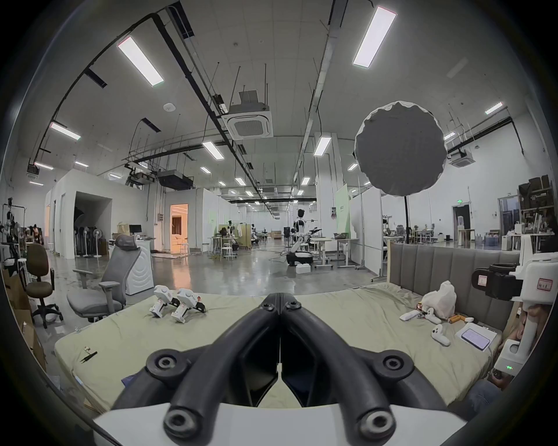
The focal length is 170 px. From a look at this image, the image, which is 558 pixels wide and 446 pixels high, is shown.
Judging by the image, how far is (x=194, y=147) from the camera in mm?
4511

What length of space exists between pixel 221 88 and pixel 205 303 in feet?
17.605

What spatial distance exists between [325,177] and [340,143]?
182.8 cm

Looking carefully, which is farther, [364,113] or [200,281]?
[364,113]

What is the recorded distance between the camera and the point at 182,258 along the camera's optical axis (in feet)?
17.570

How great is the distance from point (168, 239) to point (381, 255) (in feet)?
24.974

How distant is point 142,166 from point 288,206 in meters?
6.705

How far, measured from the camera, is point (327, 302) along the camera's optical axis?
1019 millimetres

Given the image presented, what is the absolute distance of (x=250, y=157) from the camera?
7.599 metres

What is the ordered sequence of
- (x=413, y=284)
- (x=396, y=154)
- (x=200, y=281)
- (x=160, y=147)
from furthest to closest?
(x=160, y=147) → (x=200, y=281) → (x=396, y=154) → (x=413, y=284)

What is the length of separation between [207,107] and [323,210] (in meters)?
4.954

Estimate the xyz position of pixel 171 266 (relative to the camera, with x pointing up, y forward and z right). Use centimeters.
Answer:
(-125.5, 406.0, -317.8)

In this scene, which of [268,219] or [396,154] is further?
[268,219]

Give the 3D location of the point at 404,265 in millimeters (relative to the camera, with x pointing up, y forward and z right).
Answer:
(-322, 1003, 958)

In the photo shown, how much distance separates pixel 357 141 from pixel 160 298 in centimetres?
182.8

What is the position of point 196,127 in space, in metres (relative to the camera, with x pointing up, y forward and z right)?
(3.616, 5.019, -3.142)

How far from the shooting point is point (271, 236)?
698.0cm

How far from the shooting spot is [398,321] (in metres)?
0.605

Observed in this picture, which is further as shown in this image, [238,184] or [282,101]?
[238,184]

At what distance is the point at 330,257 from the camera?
5.151 meters

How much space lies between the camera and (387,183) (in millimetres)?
1231

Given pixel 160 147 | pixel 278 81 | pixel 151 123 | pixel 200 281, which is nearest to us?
pixel 200 281

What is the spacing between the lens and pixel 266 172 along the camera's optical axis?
7758 mm
